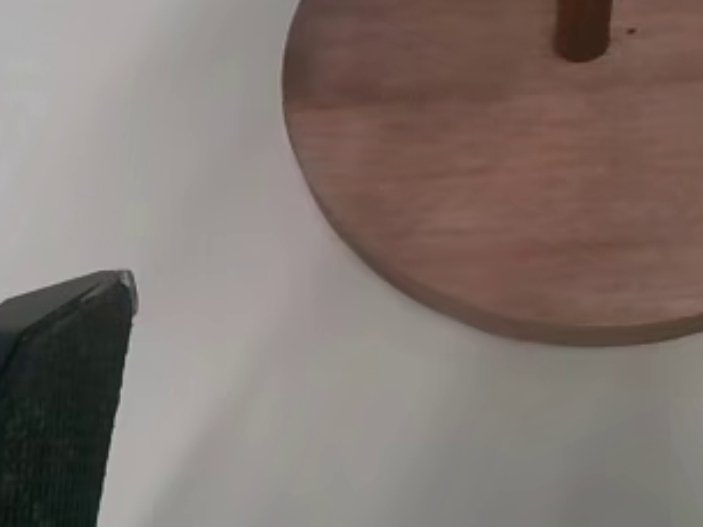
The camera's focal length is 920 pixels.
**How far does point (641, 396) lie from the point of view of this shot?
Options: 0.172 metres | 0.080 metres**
0.172 metres

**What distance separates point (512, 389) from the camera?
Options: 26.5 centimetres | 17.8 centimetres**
17.8 centimetres

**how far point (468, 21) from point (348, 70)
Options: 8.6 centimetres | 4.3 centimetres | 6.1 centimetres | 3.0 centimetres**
3.0 centimetres

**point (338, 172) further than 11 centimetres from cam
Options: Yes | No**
Yes

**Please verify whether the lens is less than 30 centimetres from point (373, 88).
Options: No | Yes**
Yes

